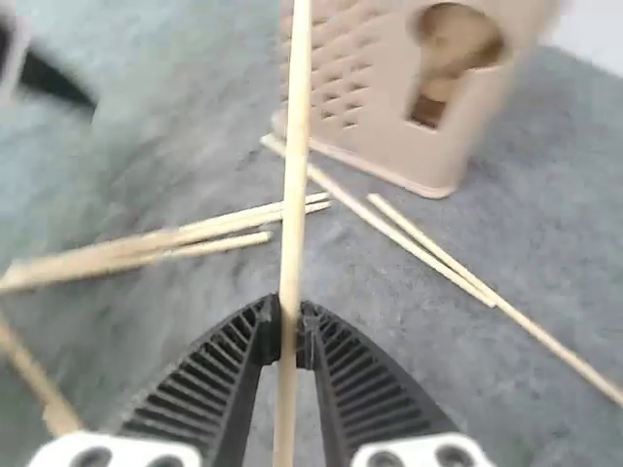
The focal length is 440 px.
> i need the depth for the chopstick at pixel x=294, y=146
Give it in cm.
13.1 centimetres
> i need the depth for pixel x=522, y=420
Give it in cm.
23.7 centimetres
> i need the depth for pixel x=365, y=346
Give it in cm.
10.9 centimetres
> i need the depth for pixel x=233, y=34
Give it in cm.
40.7 centimetres
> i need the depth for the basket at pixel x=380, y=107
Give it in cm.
27.8 centimetres
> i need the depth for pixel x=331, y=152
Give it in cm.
31.9 centimetres
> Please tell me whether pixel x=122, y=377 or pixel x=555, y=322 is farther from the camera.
Pixel x=555, y=322
